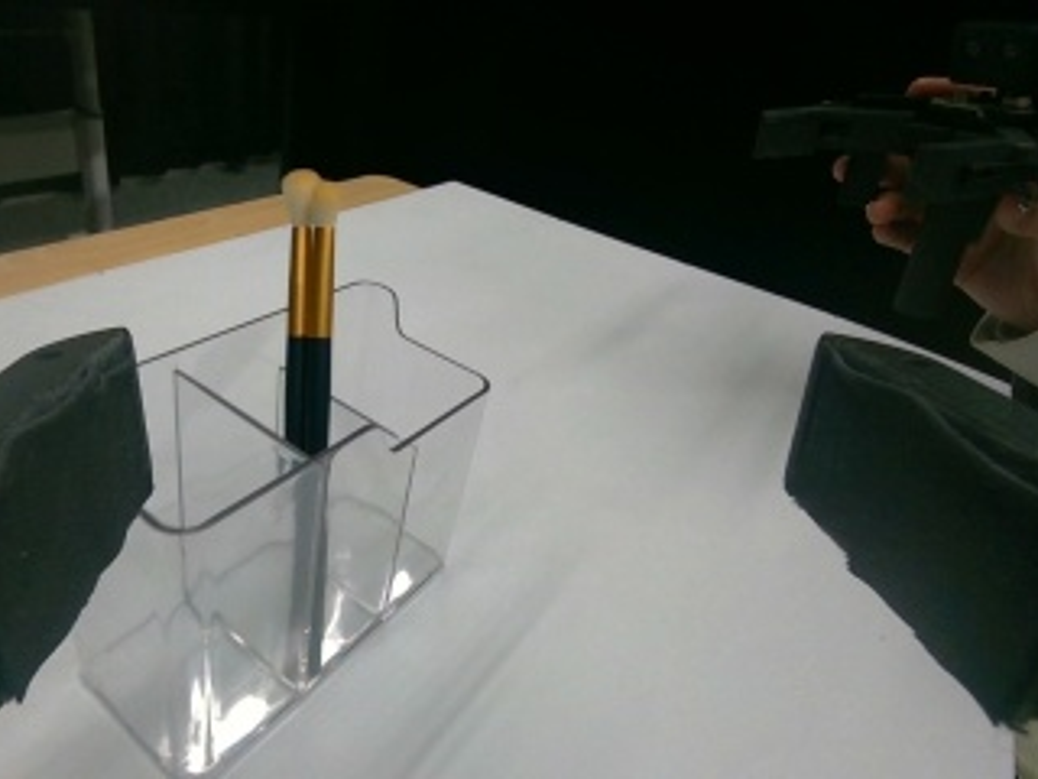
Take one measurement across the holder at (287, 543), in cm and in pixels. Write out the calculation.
Physical size ≈ 14.6 cm
Opposite edges: (81, 661), (423, 348)
Size in the image = √((423 - 81)² + (661 - 348)²) = 464 px
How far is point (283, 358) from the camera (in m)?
0.237
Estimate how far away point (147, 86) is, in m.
2.230
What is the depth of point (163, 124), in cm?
233.9
